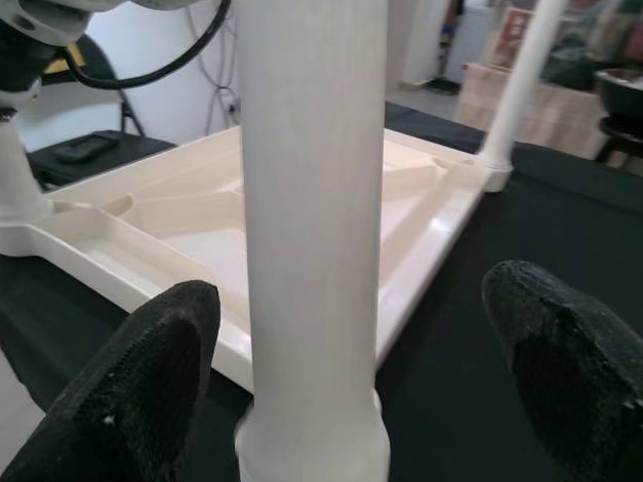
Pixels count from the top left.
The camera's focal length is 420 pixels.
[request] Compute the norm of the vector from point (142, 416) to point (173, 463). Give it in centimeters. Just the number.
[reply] 1.5
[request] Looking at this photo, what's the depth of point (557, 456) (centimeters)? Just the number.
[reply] 7.4
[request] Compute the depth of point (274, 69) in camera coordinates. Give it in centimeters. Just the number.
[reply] 9.2
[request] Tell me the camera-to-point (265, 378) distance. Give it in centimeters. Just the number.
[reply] 11.4
